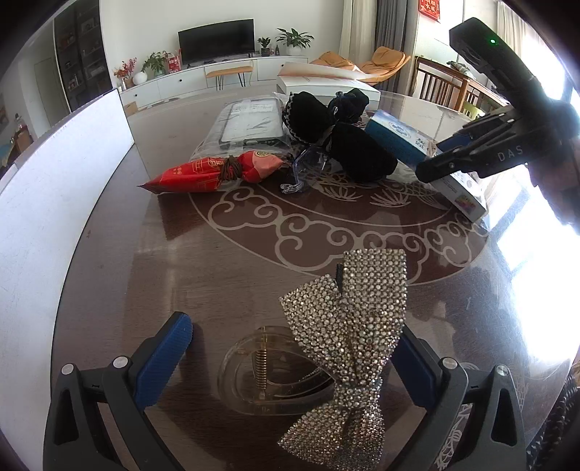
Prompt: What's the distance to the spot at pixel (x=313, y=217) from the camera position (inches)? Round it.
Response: 6

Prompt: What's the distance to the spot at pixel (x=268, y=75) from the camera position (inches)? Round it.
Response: 80

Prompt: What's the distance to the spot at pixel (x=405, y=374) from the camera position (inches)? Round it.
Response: 3

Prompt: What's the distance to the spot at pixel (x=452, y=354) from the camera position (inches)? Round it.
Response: 4

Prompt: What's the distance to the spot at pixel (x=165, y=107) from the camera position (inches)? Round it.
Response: 15

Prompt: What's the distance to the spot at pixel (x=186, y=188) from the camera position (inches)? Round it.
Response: 6

